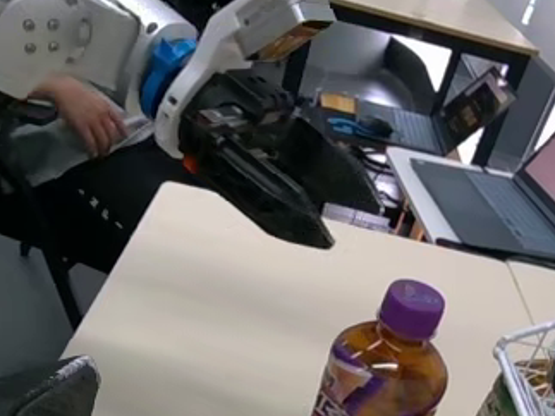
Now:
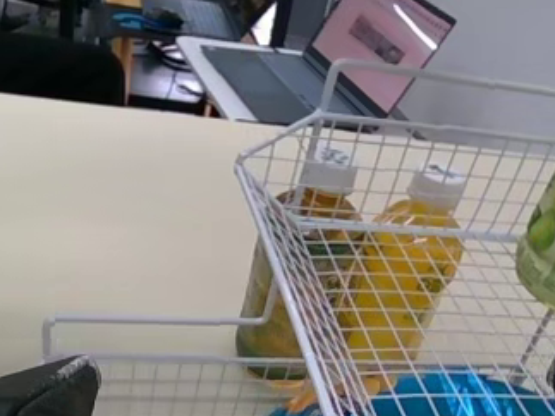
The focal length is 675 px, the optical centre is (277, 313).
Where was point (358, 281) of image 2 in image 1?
out of view
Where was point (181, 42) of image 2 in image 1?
[390, 151]
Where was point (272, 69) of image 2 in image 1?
[480, 190]
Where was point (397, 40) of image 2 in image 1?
out of view
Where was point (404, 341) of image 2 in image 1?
out of view
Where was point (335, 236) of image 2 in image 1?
out of view
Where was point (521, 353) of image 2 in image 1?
out of view
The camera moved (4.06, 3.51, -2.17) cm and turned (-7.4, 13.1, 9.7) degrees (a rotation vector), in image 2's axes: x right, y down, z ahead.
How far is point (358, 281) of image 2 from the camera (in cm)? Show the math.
Match in image 1: out of view, so can't triangulate
Depth by eye ~ 39.0 cm
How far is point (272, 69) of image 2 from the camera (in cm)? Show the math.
Match in image 1: (480, 190)
Lens distortion: small
Corrected for the turn = (480, 190) rotated by (7.4, -13.1, -9.7) degrees = (294, 84)
Disparity in x = 294 - 272 = 22 px
Pixels from centre = 294 - 277 = 17 px
Depth = (focal length * move right - pixels from centre * move ahead) / disparity = (675 * 4.06 - 17 * (-2.17)) / 22 = (2740.5 - (-36.89)) / 22 = 2777.39 / 22 = 126.2 cm
